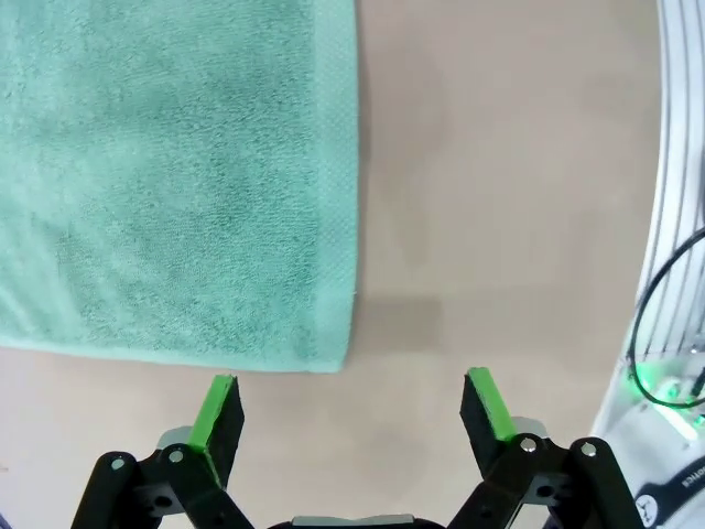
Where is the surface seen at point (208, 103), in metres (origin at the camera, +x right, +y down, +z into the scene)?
(-0.059, -0.070, 0.148)

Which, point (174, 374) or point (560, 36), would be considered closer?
point (560, 36)

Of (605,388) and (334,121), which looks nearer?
(334,121)

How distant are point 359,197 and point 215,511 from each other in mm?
126

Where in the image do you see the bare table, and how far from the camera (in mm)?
(496, 166), 157 mm

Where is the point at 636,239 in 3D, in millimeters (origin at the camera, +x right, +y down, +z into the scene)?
(144, -17, 166)

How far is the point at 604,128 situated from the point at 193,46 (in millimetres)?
184

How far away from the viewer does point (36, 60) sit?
135mm

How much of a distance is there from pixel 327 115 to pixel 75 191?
0.13 m

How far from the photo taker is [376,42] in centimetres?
14.0

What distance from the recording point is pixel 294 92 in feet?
0.48

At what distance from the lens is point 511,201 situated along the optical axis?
0.16m

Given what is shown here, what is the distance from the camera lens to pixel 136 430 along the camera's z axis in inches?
8.25

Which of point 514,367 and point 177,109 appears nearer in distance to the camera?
point 177,109

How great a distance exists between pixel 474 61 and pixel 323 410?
0.18 m

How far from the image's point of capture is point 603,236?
0.17 metres

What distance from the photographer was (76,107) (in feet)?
0.48

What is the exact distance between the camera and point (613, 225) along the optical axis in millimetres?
164
